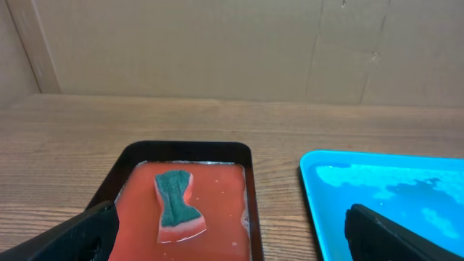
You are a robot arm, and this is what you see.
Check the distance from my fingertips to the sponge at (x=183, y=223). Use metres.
0.176
